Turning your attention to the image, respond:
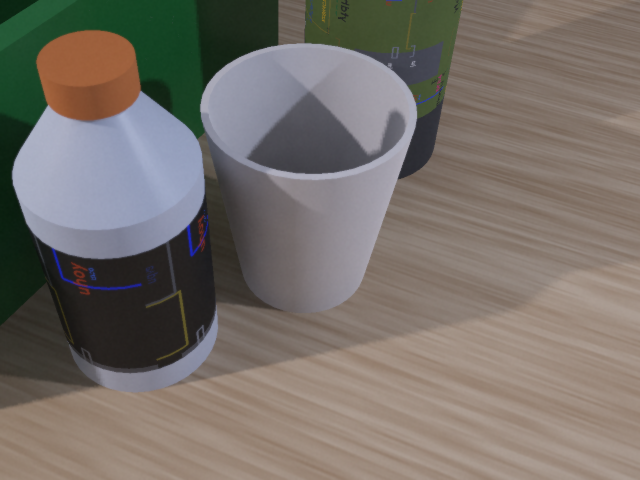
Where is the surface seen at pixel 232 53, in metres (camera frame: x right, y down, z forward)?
(-0.049, -0.104, 0.436)

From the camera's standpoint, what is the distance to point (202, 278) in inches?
12.07

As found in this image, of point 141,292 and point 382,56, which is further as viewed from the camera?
point 382,56

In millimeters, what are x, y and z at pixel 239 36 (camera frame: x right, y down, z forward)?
(-45, -113, 435)

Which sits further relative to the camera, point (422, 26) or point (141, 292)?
point (422, 26)

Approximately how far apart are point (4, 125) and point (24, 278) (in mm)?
79

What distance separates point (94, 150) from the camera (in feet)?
0.817

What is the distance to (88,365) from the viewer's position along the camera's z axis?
0.323m

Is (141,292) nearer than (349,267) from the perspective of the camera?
Yes

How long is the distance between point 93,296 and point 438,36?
7.74 inches

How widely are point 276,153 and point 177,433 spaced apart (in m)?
0.134

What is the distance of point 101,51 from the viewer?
0.246 meters

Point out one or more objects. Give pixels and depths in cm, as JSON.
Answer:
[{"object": "bottle", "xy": [118, 218], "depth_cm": 25.5}]

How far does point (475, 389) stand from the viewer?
337 millimetres

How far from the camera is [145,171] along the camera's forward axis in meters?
0.257

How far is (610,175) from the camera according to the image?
0.433 metres

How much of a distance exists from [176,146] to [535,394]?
0.186 m

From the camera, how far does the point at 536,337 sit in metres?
0.357
